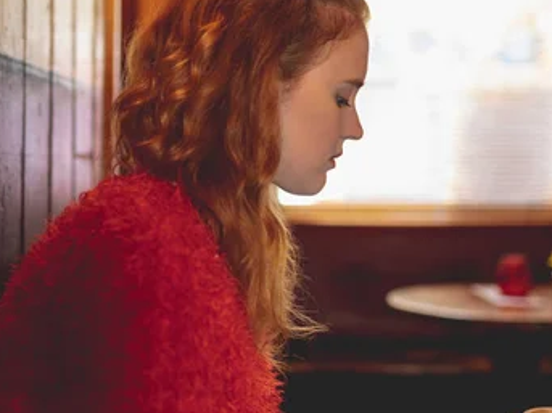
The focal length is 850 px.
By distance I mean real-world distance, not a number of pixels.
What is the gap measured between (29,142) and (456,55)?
324 centimetres

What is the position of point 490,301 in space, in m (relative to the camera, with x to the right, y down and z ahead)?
(0.83, 0.37, 3.29)

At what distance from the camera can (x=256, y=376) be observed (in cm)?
107

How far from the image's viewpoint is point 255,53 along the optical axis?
3.58 feet

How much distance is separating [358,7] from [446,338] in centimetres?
328

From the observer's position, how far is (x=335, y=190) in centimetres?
462

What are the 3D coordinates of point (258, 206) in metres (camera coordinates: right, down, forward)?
(-0.02, 0.00, 1.16)

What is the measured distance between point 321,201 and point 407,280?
0.63m

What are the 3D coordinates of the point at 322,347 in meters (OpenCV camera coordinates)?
(0.24, 0.72, 4.29)

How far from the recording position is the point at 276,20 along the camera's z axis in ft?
3.64

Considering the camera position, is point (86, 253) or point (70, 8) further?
point (70, 8)

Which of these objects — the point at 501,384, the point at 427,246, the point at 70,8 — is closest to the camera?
the point at 70,8

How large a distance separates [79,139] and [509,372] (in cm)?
192

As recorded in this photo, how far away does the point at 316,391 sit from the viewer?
3975 mm

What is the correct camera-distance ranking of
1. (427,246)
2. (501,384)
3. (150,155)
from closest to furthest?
(150,155) < (501,384) < (427,246)

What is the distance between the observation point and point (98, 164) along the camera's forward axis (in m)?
2.22

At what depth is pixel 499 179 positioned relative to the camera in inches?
179

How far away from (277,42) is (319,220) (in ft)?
11.4

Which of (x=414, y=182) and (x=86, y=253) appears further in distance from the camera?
(x=414, y=182)

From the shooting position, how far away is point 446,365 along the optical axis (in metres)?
3.99

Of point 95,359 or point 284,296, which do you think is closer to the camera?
point 95,359

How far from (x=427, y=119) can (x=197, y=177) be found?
141 inches

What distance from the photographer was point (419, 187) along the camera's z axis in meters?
4.57
